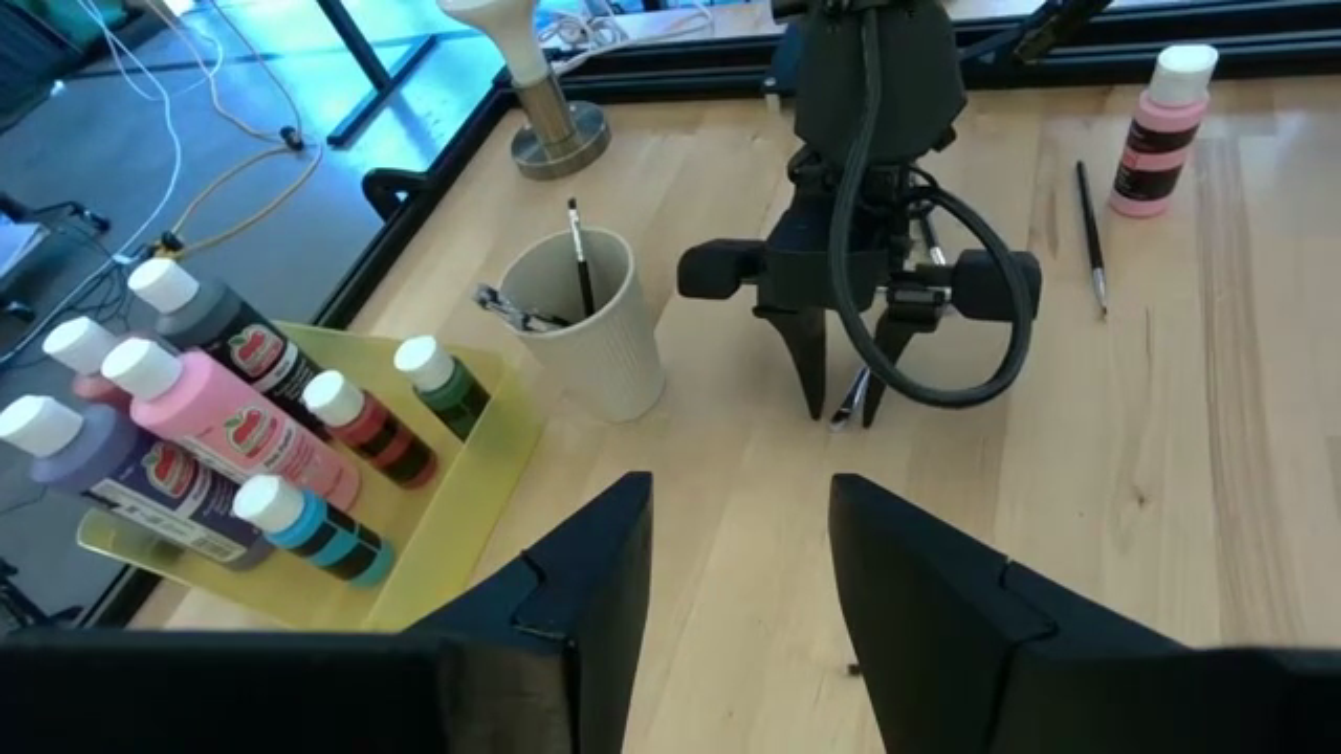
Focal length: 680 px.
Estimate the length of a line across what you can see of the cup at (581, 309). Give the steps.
Actual size: about 12.4 cm
Edges: (551, 235), (626, 420)
Size in the image = sqrt((626 - 551)^2 + (420 - 235)^2) = 200 px
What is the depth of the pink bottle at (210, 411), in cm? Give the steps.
Actual size: about 16.1 cm
Edges: (111, 353), (353, 495)
Size in the image = sqrt((353 - 111)^2 + (495 - 353)^2) = 281 px
Depth = focal length * actual size / size in the image = 680 * 16.1 / 281 = 39.0 cm
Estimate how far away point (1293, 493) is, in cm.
31.8
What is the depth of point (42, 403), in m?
0.34
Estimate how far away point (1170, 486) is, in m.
0.33
